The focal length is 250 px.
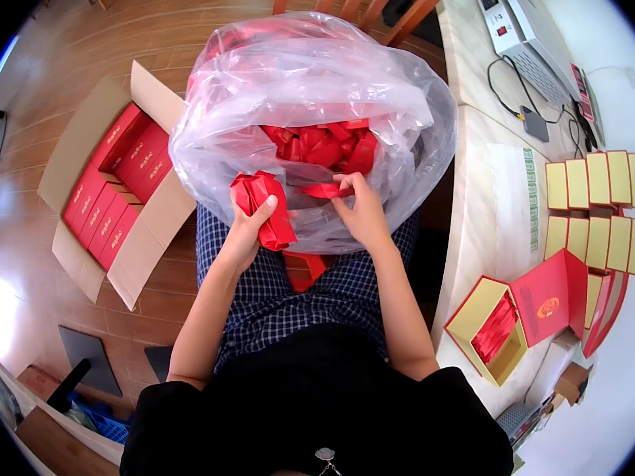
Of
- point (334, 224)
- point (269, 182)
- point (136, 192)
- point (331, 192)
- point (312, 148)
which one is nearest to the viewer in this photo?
point (269, 182)

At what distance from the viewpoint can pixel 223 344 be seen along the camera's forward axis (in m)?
0.388

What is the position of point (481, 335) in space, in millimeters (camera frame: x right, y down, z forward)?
(262, 157, 304)

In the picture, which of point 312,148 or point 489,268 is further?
point 312,148

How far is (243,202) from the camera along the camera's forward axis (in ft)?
1.109

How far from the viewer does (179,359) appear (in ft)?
0.941

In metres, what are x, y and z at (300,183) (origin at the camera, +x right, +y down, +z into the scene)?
(-0.036, -0.119, 0.522)

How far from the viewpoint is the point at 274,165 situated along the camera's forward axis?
0.425m

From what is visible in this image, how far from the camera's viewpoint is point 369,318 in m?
0.449

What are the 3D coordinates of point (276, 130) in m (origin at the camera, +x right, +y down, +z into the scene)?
(-0.082, -0.209, 0.438)

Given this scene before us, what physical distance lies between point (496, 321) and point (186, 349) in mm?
495

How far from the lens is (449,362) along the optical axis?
1.218 ft

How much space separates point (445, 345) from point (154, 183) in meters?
1.014

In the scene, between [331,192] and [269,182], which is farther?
[331,192]

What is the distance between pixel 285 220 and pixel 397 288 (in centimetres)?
20.3

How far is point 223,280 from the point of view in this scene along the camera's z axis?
324mm

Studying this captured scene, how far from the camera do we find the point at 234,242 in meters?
0.320

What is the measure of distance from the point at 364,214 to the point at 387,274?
0.098 m

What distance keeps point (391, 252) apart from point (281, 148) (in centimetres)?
32.1

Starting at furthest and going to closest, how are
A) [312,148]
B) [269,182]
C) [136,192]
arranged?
[136,192] > [312,148] > [269,182]

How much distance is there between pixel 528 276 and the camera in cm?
29.1

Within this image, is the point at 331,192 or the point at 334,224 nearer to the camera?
the point at 331,192

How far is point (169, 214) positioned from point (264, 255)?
37.3 centimetres
